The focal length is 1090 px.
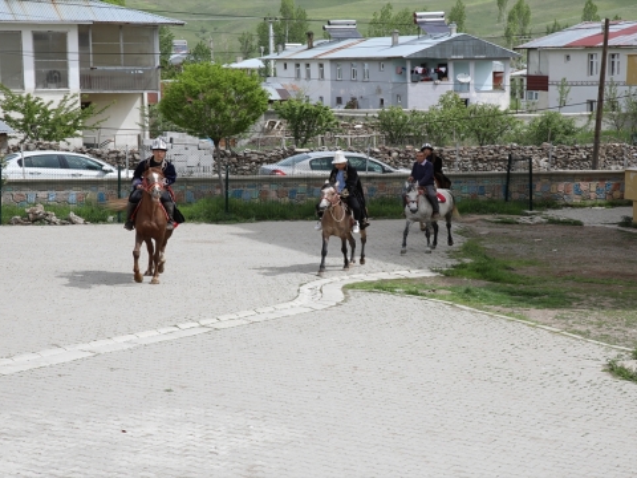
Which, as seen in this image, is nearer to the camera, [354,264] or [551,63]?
[354,264]

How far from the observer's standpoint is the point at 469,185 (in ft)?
99.9

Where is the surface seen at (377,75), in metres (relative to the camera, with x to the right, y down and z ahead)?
(4.19, -11.62, 77.00)

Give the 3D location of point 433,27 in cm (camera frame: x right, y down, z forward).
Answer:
(844, -1556, 7973)

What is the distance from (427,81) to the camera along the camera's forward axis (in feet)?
247

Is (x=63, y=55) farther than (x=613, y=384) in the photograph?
Yes

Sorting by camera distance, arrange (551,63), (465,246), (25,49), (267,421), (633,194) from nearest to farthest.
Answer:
(267,421)
(465,246)
(633,194)
(25,49)
(551,63)

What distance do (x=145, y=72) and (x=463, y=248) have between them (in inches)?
1257

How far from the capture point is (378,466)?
8890mm

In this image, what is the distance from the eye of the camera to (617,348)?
13150 millimetres

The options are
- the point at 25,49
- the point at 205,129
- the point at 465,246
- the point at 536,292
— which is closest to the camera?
the point at 536,292

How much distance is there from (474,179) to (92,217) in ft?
35.0

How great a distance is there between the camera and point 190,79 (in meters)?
36.4

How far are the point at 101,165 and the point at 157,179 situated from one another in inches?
619

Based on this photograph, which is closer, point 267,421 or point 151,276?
point 267,421

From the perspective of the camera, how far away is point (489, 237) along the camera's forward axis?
24.6 metres

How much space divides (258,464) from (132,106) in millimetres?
45269

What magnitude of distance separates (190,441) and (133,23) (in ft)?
140

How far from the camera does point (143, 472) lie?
8716 millimetres

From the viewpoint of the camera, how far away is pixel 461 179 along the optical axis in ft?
99.5

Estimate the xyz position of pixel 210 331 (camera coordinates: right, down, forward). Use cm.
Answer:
(-139, 118, 1398)

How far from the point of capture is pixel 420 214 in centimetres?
2129

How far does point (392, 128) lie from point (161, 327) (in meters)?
40.0
